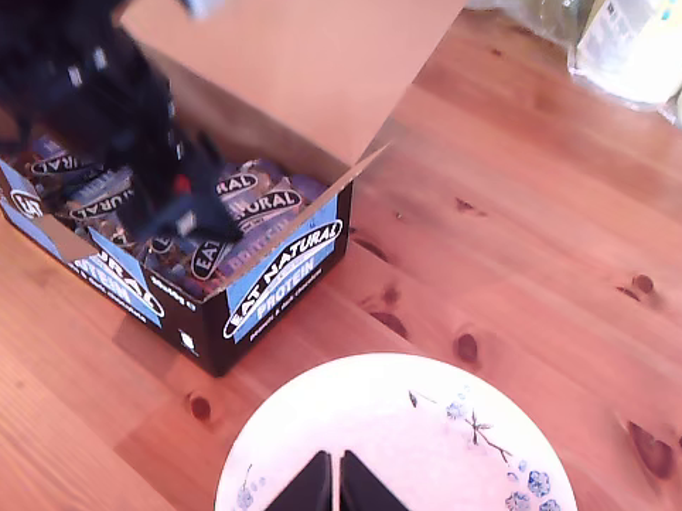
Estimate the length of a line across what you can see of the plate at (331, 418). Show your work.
Real size: about 18.7 cm
Edge pixels: (237, 439), (573, 494)
Size in pixels = sqrt((573 - 237)^2 + (494 - 439)^2) = 340 px
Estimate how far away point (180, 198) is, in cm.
31.2
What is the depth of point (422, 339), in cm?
44.7
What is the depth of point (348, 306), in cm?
46.1
